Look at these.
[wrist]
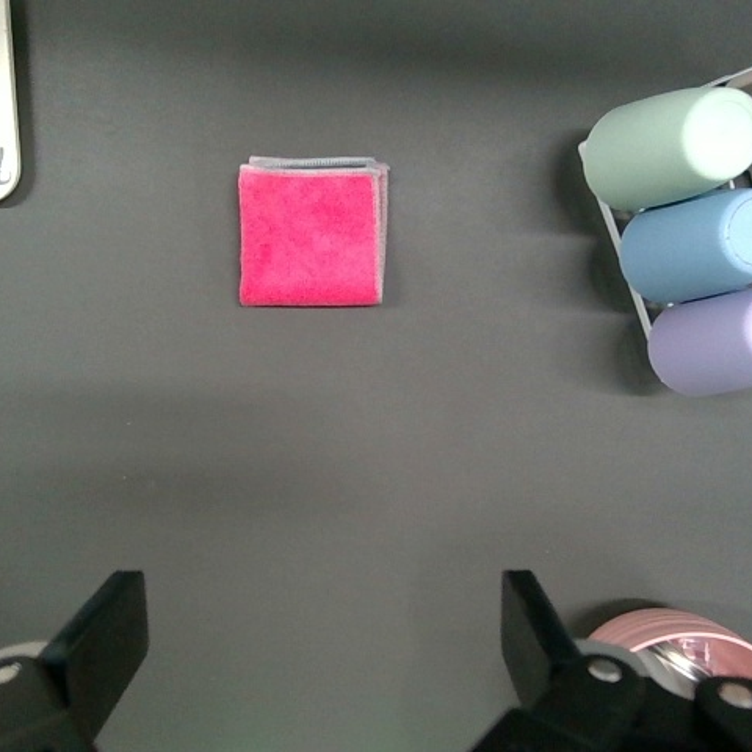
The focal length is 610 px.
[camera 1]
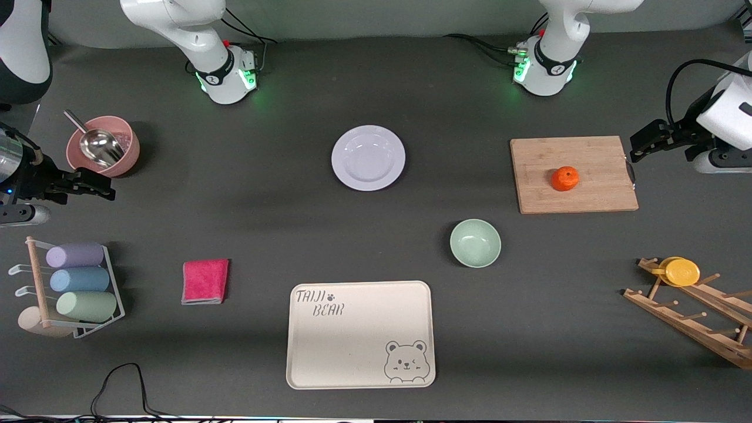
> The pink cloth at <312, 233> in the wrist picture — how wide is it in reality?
Approx. 12.0cm
